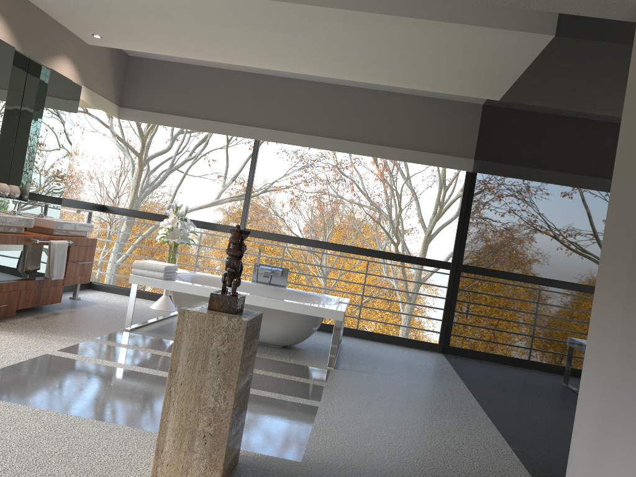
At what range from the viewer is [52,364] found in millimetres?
3554

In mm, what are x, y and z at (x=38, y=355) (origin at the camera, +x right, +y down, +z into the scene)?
(-1876, 822, 3693)

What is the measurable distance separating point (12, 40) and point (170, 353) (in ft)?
10.1

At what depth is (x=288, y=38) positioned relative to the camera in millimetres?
4853

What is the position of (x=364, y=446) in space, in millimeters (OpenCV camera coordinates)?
(252, 1163, 2995)

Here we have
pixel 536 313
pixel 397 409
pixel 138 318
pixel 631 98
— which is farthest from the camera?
pixel 138 318

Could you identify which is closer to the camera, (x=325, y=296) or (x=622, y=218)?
(x=622, y=218)

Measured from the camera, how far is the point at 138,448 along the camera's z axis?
2.50 meters

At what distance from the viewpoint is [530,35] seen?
398 cm

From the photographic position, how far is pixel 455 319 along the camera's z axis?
6.03 meters

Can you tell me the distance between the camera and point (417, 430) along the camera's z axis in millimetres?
3444

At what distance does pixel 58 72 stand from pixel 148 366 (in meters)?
3.34

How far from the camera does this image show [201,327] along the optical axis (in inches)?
87.8

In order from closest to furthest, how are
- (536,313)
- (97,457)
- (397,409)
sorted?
(97,457) → (536,313) → (397,409)

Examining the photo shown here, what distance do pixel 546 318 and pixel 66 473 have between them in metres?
2.53

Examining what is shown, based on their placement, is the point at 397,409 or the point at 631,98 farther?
the point at 397,409

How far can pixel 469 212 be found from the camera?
246 inches

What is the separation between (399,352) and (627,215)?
405 centimetres

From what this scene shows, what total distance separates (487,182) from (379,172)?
10609 mm

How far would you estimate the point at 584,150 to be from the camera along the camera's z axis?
2970mm

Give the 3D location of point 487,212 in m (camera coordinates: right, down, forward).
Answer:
(1.62, -0.19, 5.27)

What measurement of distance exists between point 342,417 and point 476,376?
5.41 feet

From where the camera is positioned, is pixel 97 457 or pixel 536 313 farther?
pixel 536 313
